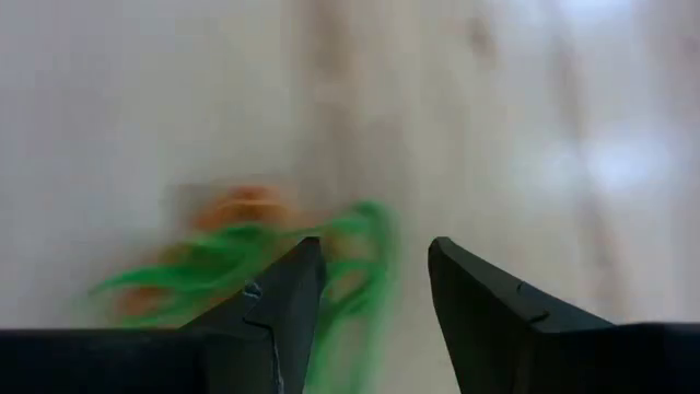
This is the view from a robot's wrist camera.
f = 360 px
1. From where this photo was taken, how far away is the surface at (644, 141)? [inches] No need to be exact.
7
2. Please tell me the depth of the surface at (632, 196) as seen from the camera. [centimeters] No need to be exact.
17
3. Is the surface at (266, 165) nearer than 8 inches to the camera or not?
yep
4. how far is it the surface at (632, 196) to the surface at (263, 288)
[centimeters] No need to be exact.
18
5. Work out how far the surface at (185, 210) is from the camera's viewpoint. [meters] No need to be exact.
0.12
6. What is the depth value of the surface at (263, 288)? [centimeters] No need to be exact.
7
